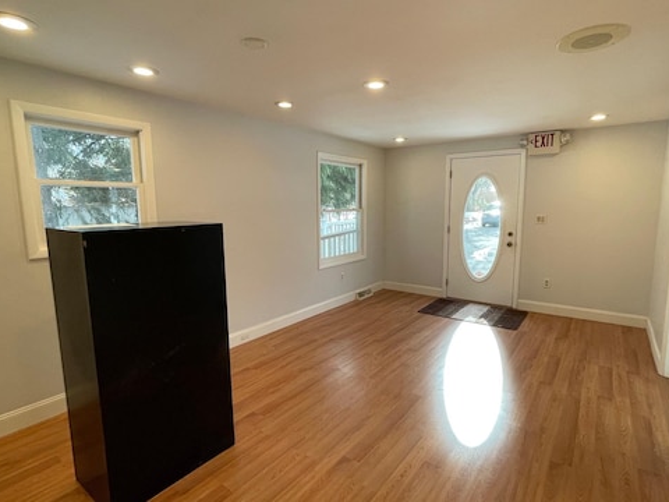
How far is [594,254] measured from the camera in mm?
4248

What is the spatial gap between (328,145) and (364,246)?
1640mm

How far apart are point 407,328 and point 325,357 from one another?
121 cm

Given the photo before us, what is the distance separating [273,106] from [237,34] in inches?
57.3

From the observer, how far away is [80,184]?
271 centimetres

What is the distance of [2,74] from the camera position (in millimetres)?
2339

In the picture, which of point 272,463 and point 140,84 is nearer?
point 272,463

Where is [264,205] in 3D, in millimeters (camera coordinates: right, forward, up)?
(-749, 4023, 492)

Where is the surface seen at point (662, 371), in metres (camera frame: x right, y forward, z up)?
(2.74, 2.92, -1.00)

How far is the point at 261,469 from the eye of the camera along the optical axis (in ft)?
6.83

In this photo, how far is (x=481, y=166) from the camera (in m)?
4.97

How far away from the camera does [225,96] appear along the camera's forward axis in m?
3.06

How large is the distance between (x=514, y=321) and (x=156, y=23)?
4.44 metres

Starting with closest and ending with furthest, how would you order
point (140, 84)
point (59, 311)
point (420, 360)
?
point (59, 311), point (140, 84), point (420, 360)

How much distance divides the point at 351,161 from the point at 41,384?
4079 millimetres

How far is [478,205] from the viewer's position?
508 centimetres

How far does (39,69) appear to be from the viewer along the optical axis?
247cm

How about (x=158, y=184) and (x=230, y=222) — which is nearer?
(x=158, y=184)

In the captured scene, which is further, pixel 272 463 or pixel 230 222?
pixel 230 222

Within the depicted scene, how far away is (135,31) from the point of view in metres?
1.92

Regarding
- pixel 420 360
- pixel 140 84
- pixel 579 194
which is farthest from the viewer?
pixel 579 194

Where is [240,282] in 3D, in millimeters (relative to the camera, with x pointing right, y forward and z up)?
(-952, 3823, -321)

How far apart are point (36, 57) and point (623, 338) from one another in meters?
5.51
